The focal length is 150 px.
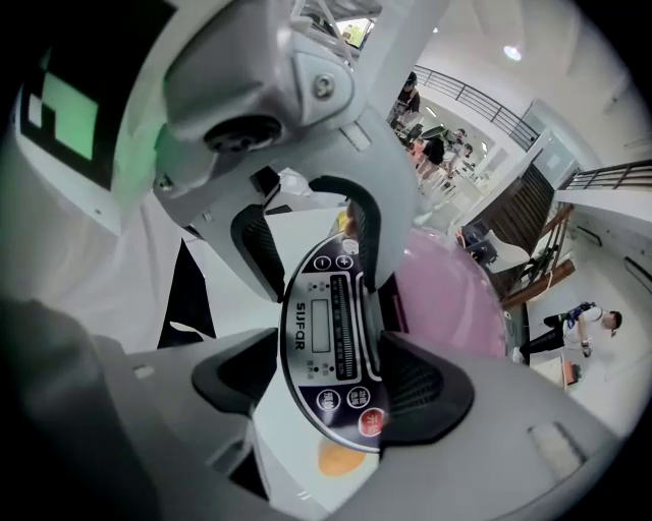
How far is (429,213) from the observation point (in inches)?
87.86

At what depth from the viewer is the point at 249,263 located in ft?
0.345

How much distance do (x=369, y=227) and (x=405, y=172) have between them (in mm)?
36

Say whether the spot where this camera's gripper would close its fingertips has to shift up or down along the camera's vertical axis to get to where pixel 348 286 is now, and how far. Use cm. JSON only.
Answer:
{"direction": "up", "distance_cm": 2.7}

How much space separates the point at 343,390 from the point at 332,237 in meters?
0.136

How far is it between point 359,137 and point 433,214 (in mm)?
2880

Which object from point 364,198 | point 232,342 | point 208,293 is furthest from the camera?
point 208,293

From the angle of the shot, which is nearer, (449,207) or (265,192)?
(265,192)

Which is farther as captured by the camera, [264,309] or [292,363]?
[264,309]

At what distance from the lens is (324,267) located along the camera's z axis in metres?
0.137

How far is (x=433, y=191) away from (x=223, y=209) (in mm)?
3630

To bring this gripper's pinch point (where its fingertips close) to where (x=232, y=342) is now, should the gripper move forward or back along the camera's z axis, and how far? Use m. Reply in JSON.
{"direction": "back", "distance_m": 0.061}

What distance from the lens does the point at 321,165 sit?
0.062 m

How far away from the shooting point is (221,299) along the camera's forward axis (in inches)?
10.59

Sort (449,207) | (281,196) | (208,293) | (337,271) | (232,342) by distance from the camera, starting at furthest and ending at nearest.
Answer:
(449,207)
(281,196)
(208,293)
(337,271)
(232,342)

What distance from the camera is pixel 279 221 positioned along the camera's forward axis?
0.423 meters

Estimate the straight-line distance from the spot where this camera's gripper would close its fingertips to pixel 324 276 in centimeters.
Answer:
4.3

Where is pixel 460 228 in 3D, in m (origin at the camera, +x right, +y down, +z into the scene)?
(1.004, -0.211, 0.957)

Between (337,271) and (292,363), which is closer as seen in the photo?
(292,363)

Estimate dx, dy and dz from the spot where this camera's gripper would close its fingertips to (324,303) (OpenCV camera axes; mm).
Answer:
(2, -15, 11)

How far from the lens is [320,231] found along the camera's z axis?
453 millimetres

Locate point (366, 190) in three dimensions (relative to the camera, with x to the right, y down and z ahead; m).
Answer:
(0.017, -0.032, 0.071)

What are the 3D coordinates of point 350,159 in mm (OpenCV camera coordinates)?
(9, -42, 60)

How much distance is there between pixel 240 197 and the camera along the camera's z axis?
73mm

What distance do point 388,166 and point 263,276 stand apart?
111 mm

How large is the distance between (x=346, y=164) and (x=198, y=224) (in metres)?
0.100

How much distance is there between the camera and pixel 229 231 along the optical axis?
8.8 centimetres
